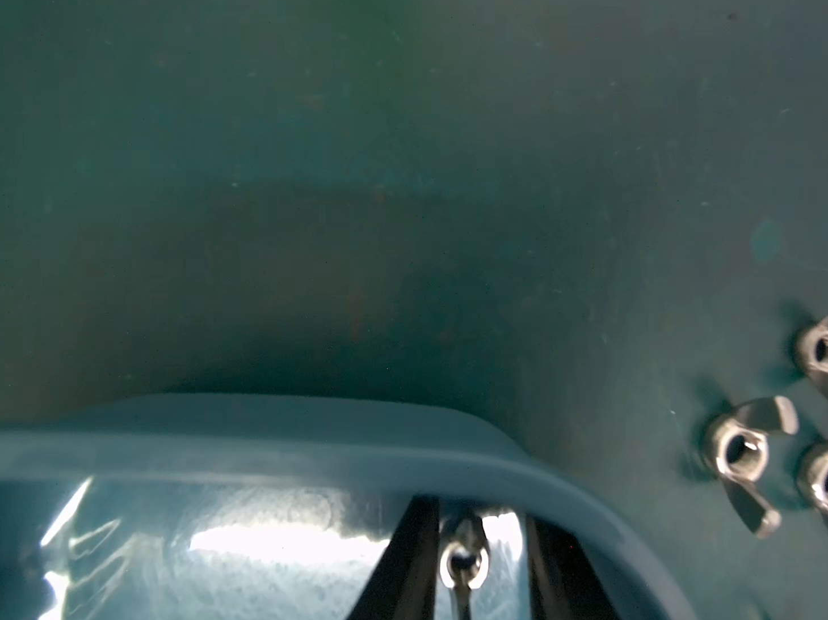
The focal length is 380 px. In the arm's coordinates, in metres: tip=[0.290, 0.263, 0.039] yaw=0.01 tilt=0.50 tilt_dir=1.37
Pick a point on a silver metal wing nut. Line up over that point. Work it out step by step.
Silver metal wing nut: at (819, 345)
Going straight down, the gripper lands at: (451, 477)
Error right in the picture ≈ 0.135 m
Error up in the picture ≈ 0.040 m
Picture right, in the arm's axes = (cos(yaw), sin(yaw)) = (cos(0.01), sin(0.01)) = (1.000, 0.010)
Picture up, in the arm's axes = (-sin(yaw), cos(yaw)) = (-0.010, 1.000)
Move = error right × picture right + error up × picture up = 0.135 × (1.000, 0.010) + 0.040 × (-0.010, 1.000) = (0.135, 0.041) m
New position = tip + move = (0.290, 0.263) + (0.135, 0.041) = (0.425, 0.304) m
Length of the move = √(0.135² + 0.041²) = 0.141 m
Lined up already (within 0.02 m)? 0.141 ≥ 0.02, so no
